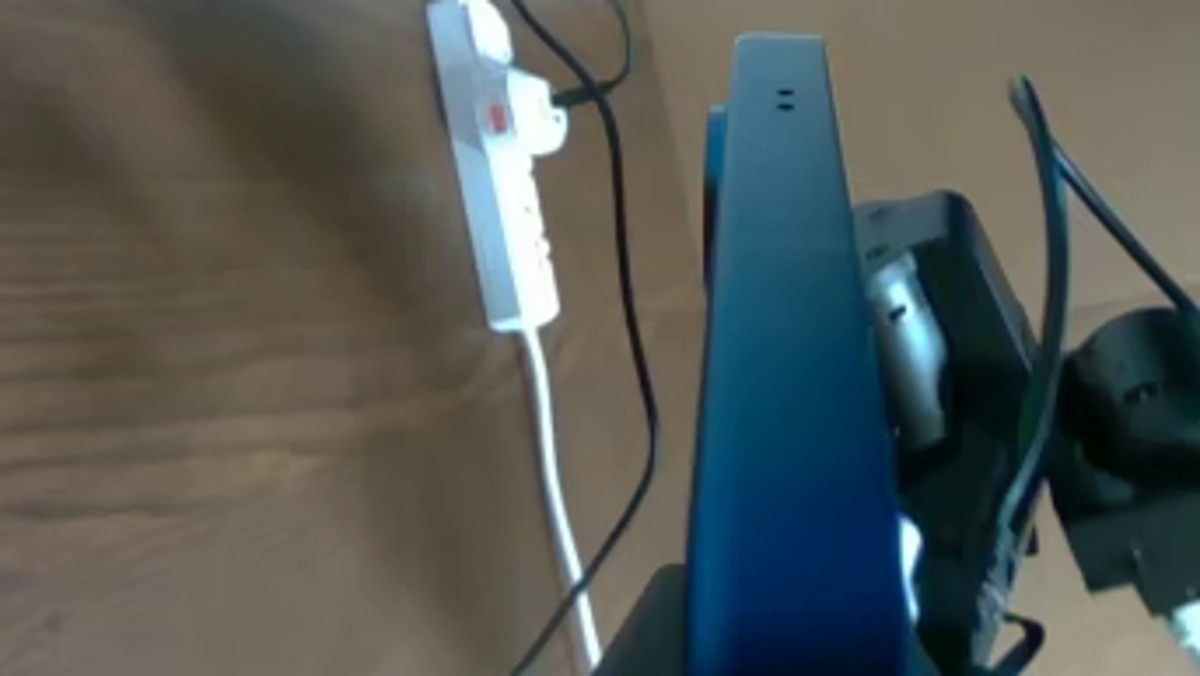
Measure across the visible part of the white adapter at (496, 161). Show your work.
Real size ≈ 6.1 cm
Edge pixels: (459, 169), (559, 148)
Size in the image = √((559 - 459)² + (169 - 148)²) = 102 px
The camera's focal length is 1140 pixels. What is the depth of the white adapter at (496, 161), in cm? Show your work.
Distance = focal length × real size / size in the image = 1140 × 6.1 / 102 = 68.2 cm
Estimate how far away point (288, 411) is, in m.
0.491
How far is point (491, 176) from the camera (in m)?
0.685
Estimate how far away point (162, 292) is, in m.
0.436
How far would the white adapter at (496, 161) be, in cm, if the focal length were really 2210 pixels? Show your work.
Distance = focal length × real size / size in the image = 2210 × 6.1 / 102 = 132.2 cm
